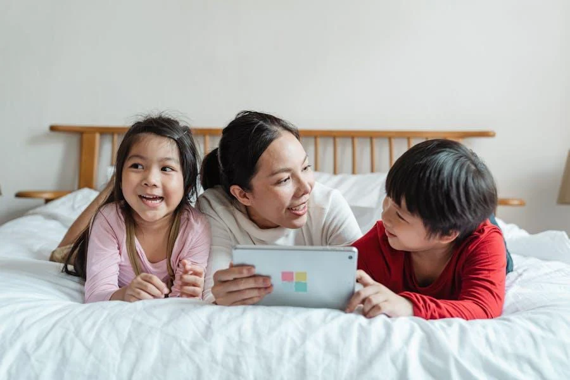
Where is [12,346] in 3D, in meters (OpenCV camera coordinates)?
(-0.39, 0.22, 0.73)

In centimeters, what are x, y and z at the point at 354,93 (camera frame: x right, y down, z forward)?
(35, -49, 259)

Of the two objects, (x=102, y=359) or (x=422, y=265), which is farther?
(x=422, y=265)

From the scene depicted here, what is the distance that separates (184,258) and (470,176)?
0.61 metres

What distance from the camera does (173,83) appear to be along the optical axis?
8.39 ft

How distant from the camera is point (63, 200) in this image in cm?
221

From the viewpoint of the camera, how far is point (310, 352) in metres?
0.71

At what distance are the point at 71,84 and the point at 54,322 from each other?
2.05 m

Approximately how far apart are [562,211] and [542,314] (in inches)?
83.9

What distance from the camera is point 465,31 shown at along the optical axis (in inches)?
101

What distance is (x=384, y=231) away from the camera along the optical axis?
104 centimetres

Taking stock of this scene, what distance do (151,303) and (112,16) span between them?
2096 mm

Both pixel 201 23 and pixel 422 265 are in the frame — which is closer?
pixel 422 265

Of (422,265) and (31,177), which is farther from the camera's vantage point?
(31,177)

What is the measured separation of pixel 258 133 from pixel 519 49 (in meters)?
2.03

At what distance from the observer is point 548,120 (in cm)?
262

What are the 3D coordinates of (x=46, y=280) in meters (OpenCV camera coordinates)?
(-0.50, 0.19, 1.08)

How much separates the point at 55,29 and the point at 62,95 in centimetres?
33

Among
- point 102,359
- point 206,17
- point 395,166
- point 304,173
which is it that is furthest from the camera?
point 206,17

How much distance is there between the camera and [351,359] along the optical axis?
698 mm

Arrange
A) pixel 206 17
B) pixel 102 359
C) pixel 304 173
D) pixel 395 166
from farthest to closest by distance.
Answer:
pixel 206 17
pixel 304 173
pixel 395 166
pixel 102 359

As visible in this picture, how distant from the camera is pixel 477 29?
2572 millimetres

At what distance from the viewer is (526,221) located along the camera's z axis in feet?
8.75
